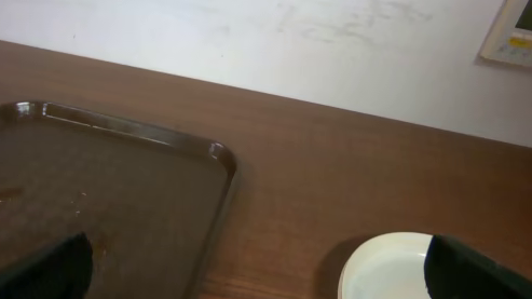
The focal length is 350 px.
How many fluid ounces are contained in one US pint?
One US pint contains 16 US fluid ounces.
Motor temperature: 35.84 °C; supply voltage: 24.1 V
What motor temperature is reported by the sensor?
35.84 °C
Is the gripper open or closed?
It appears open.
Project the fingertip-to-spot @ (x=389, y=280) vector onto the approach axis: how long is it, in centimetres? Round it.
15 centimetres or so.
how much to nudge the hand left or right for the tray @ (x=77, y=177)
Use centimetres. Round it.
Around 19 centimetres to the left.
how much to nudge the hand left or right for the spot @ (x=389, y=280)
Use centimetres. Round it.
My estimate is 12 centimetres to the right.
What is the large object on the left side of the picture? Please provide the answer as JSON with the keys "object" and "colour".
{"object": "tray", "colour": "dark brown"}
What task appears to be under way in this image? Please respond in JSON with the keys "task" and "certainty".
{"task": "possibly handling or moving tableware on a table", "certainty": "low"}
